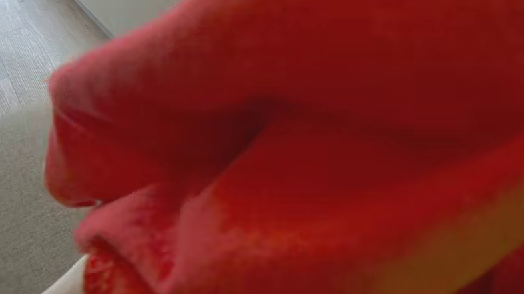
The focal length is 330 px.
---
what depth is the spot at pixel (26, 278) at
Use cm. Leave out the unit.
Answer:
14.4
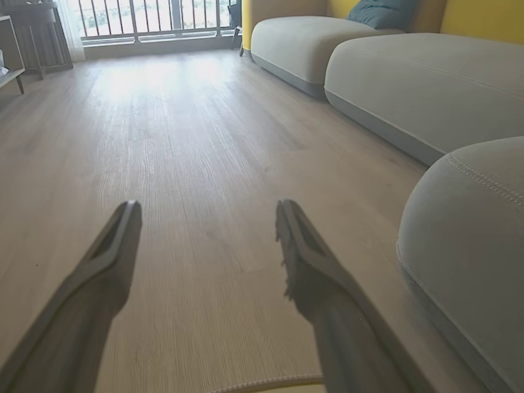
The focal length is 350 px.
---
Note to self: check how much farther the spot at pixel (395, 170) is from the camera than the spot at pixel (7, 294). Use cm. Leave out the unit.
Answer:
50.7
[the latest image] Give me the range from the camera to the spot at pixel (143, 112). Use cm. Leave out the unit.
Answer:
172.5
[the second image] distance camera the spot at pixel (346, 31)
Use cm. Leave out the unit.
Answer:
169.6
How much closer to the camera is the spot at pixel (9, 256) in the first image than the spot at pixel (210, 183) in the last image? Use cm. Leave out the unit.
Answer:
98.6
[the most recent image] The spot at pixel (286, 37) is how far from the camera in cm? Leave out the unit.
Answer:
196.3
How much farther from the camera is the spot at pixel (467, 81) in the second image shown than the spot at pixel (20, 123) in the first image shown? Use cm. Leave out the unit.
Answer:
77.0
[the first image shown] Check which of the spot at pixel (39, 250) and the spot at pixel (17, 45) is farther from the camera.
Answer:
spot at pixel (17, 45)
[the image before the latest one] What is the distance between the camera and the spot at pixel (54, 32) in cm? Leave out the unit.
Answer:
102.4
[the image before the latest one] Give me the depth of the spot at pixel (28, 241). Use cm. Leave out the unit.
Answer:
15.7
